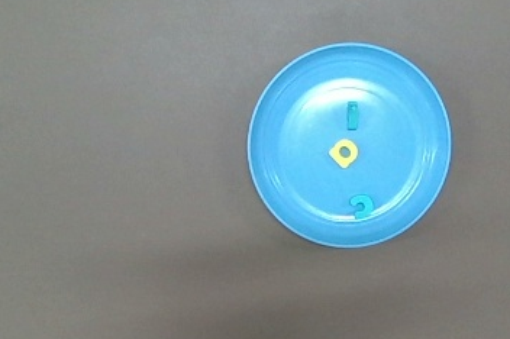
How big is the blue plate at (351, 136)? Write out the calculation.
True size ~ 19.6 cm
Edges: (349, 44), (349, 247)
Size in pixels = 247 - 44 = 203 px
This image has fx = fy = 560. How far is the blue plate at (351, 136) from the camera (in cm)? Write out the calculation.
Depth = focal length * true size / size in pixels = 560 * 19.6 / 203 = 54.1 cm
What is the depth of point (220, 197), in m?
0.57
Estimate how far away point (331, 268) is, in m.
0.59
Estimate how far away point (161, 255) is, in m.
0.58
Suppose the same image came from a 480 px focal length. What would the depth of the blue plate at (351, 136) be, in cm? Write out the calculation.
Depth = focal length * true size / size in pixels = 480 * 19.6 / 203 = 46.3 cm
